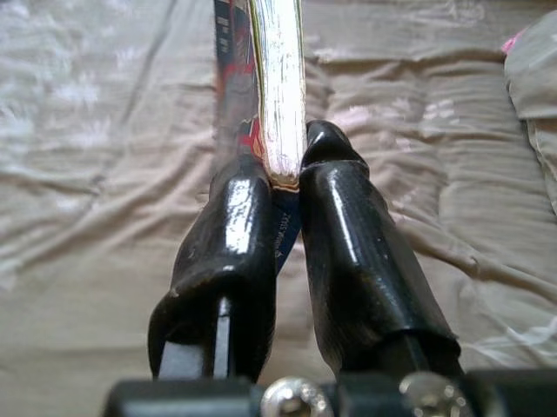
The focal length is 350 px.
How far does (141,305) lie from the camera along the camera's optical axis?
350 mm

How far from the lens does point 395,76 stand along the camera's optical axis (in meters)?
0.541

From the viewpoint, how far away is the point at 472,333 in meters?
0.323

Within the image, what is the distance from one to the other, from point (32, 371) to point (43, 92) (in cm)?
42.2

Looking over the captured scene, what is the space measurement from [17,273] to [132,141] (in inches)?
8.24

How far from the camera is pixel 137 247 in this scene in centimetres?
38.6

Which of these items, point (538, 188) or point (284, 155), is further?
point (538, 188)

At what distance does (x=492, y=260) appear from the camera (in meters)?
0.364

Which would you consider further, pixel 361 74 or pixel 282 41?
pixel 361 74

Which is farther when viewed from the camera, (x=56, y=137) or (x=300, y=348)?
(x=56, y=137)

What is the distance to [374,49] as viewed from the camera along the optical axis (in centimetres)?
57.2

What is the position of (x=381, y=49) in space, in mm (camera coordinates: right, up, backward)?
(178, 260, -572)

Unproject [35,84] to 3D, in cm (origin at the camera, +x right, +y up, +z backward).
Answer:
(-38.2, 19.4, -55.1)

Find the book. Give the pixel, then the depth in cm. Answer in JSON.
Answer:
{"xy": [265, 88], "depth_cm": 8.7}

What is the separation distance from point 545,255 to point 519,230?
0.036 metres

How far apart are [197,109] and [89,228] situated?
0.731ft

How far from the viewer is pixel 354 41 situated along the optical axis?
0.587 meters

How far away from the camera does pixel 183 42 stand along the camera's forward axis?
1.970ft
